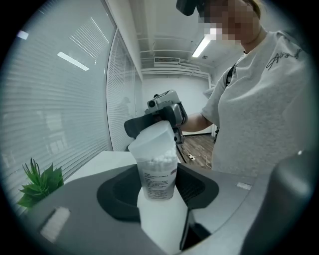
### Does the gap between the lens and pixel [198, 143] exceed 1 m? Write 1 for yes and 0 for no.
1

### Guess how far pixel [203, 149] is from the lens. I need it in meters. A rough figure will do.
About 2.1 m.

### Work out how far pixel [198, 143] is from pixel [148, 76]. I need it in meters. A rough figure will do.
About 3.2 m.

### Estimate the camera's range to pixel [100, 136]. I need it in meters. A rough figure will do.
About 0.5 m.

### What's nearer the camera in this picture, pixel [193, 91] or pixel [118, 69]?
Pixel [118, 69].

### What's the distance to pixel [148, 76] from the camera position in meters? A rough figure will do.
About 2.6 m.

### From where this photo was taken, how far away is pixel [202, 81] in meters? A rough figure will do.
About 2.8 m.

